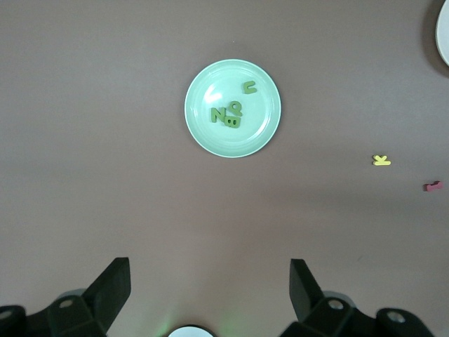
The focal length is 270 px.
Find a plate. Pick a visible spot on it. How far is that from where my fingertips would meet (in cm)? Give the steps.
Where the fingertips would meet: at (209, 274), depth ~ 16.4 cm
Plate: at (233, 100), depth ~ 57.7 cm
Forward = object depth - fingertip depth = 57.7 - 16.4 = 41.3 cm
Right of the fingertips ~ 2.4 cm
Down from the fingertips ~ -21.4 cm
Straight-line distance = sqrt(forward**2 + right**2 + down**2) = sqrt(41.3**2 + 2.4**2 + (-21.4)**2) = 46.6 cm
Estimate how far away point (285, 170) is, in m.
0.61
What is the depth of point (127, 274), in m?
0.15
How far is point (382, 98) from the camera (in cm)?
56.6
